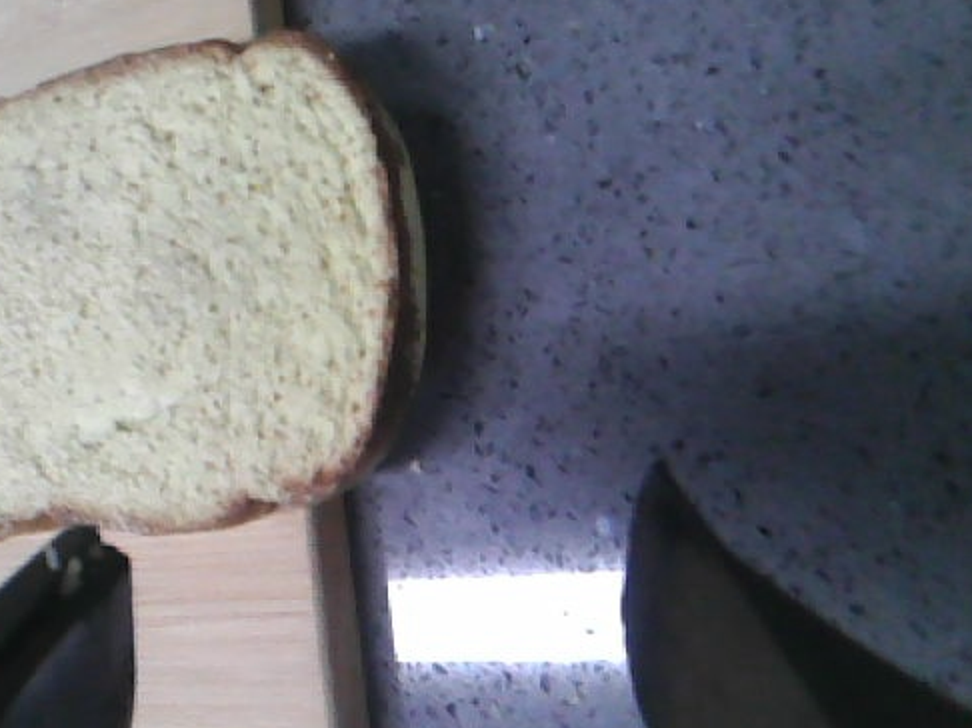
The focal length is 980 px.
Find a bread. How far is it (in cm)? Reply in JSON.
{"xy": [171, 253], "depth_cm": 22.9}
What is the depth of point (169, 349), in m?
0.23
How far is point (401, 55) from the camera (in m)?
0.24
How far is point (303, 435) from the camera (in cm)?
20.8
